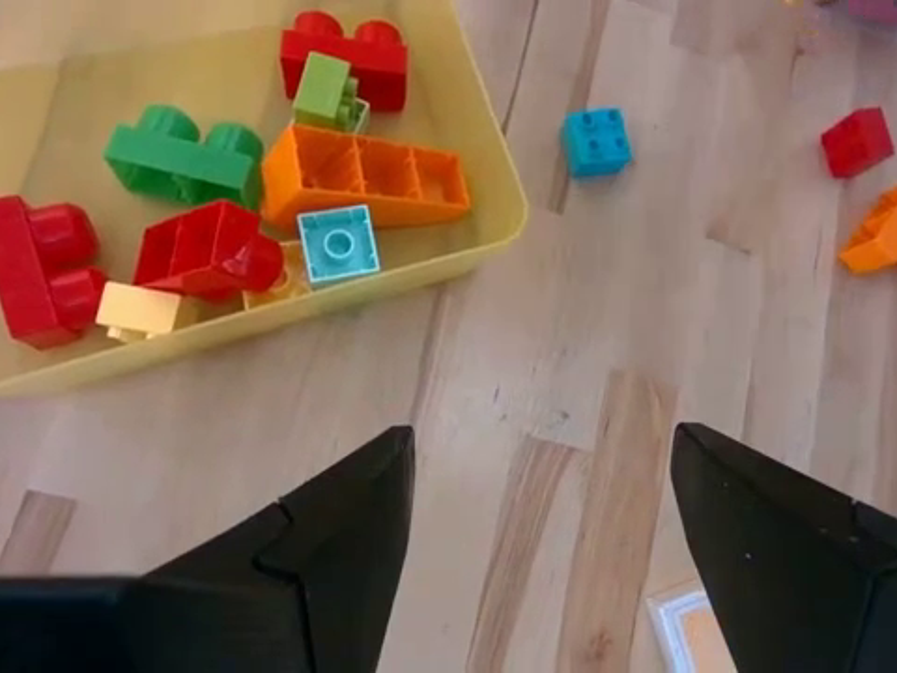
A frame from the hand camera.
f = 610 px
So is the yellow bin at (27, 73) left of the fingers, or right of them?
It's left for the yellow bin at (27, 73).
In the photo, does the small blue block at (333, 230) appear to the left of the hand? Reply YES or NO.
YES
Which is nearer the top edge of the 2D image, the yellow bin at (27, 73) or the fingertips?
The yellow bin at (27, 73) is closer to the top edge than the fingertips.
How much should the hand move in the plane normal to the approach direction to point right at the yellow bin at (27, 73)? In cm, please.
The in-plane displacement from the gripper axis to the yellow bin at (27, 73) amounts to 25.2 cm left and 8.0 cm up.
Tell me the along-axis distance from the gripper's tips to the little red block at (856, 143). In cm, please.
29.8 cm forward.
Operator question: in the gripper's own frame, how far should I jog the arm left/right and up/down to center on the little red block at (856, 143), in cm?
It's 21.4 cm right and 4.5 cm up in the gripper's frame.
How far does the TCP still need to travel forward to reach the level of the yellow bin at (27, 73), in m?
0.239 m or so.
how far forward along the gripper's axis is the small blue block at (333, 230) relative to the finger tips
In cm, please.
Around 18.6 cm forward.
